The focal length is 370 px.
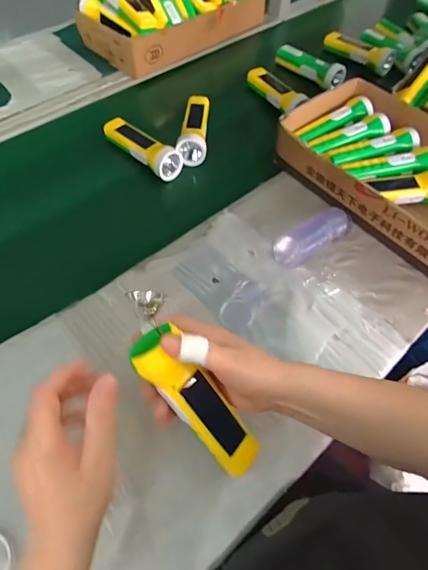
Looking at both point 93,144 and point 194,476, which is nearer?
point 194,476

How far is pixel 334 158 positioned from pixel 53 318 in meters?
0.496

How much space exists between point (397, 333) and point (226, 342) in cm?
28.9

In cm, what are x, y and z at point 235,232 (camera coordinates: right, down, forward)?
(3.3, -8.2, 58.3)

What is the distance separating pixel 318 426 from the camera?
36.4 cm

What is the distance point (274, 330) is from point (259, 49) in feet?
2.897

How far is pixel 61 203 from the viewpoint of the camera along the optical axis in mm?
693

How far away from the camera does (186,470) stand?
1.288 ft

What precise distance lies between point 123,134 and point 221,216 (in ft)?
0.786

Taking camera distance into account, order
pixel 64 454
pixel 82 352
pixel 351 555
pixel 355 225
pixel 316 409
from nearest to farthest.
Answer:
pixel 351 555
pixel 64 454
pixel 316 409
pixel 82 352
pixel 355 225

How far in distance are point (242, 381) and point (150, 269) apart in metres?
0.264

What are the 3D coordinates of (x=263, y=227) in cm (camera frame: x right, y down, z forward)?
(7.9, -9.2, 59.0)

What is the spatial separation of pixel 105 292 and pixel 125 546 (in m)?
0.292

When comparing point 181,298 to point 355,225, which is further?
point 355,225

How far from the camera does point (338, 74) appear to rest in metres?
0.776

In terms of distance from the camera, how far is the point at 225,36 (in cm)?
88.1

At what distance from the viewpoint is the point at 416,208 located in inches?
24.36

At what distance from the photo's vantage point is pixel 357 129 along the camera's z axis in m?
0.637

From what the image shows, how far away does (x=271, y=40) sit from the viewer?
1.025 meters

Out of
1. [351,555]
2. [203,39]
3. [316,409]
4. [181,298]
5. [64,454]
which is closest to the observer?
[351,555]

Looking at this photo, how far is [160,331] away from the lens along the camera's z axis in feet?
1.125

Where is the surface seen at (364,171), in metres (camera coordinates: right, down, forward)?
(0.246, -0.184, 0.607)
